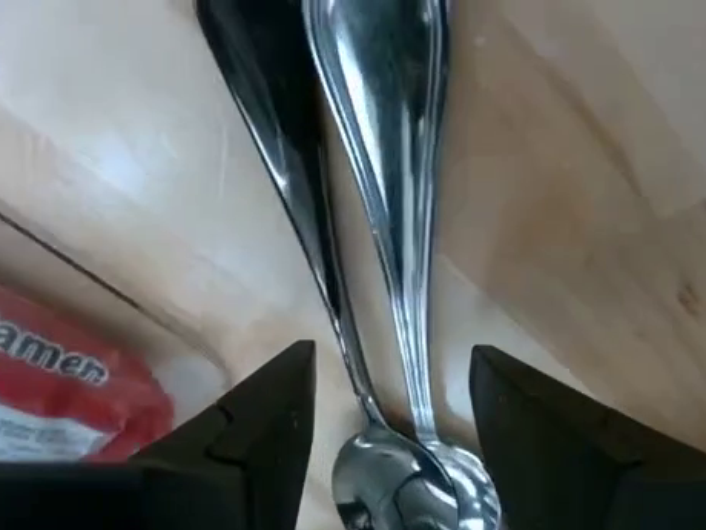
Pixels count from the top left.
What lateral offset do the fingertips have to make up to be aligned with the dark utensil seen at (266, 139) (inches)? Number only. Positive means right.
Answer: -1.0
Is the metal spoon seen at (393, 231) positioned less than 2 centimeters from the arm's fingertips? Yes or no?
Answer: no
